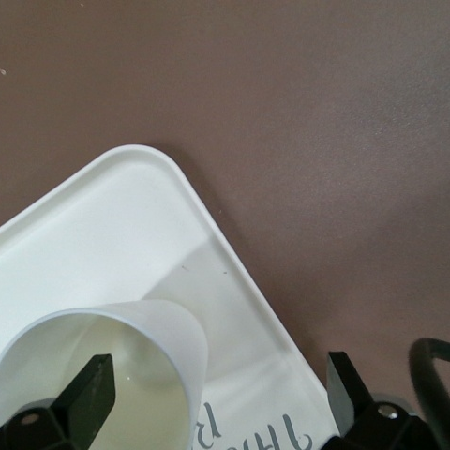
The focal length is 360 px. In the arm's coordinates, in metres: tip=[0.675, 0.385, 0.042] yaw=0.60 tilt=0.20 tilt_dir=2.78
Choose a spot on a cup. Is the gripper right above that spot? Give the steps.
Cup: at (162, 328)
Spot straight below the gripper: (232, 336)
Gap right in the picture ≈ -0.025 m
Gap up in the picture ≈ 0.015 m
Picture right, in the arm's axes = (cos(yaw), sin(yaw)) = (cos(0.60), sin(0.60)) = (0.825, 0.565)
Picture up, in the arm's axes = (-sin(yaw), cos(yaw)) = (-0.565, 0.825)
Move = gap right * picture right + gap up * picture up = -0.025 * (0.825, 0.565) + 0.015 * (-0.565, 0.825) = (-0.029, -0.002) m
Goal = tip + move = (0.675, 0.385) + (-0.029, -0.002) = (0.646, 0.383) m
Length of the move = sqrt((-0.029)^2 + (-0.002)^2) = 0.029 m
Lined up (within 0.02 m)? 0.029 >= 0.02, so no
